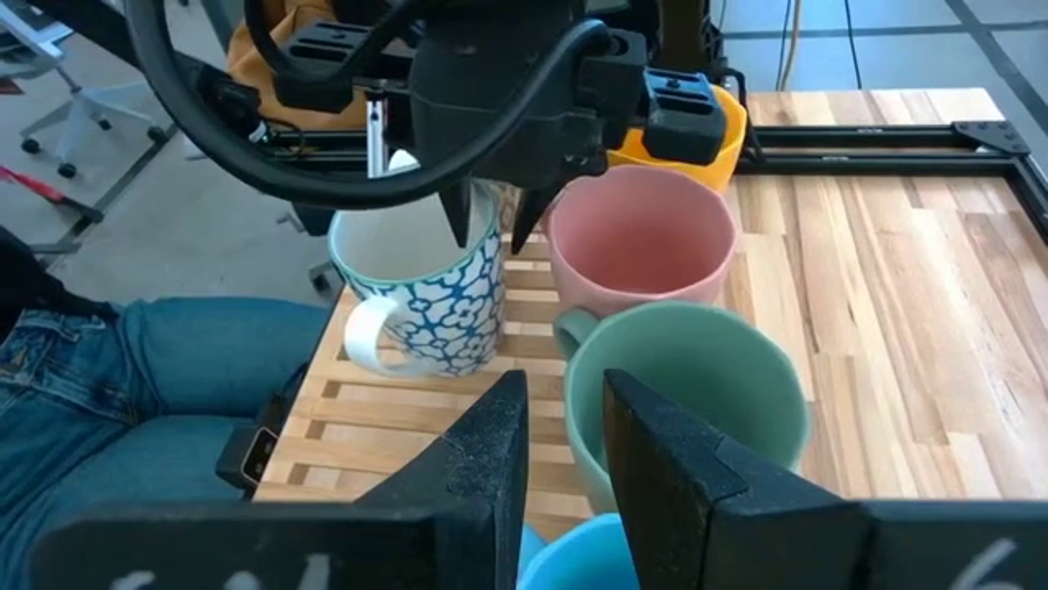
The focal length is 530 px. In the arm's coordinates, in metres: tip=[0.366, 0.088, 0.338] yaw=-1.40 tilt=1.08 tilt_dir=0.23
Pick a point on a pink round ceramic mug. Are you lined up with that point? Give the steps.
Pink round ceramic mug: at (637, 238)
Where the gripper would land, going straight down: (581, 518)
Gap right in the image ≈ 0.043 m
Gap up in the image ≈ 0.165 m
Image right, in the arm's axes = (cos(yaw), sin(yaw)) = (cos(-1.40), sin(-1.40)) = (0.170, -0.985)
Image up, in the arm's axes = (-sin(yaw), cos(yaw)) = (0.985, 0.170)
Move = gap right · image right + gap up · image up = 0.043 · (0.170, -0.985) + 0.165 · (0.985, 0.170) = (0.170, -0.014) m
Goal = tip + move = (0.366, 0.088) + (0.170, -0.014) = (0.536, 0.074) m
Distance to move = √(0.170² + (-0.014)²) = 0.171 m
Lined up (within 0.02 m)? 0.171 ≥ 0.02, so no
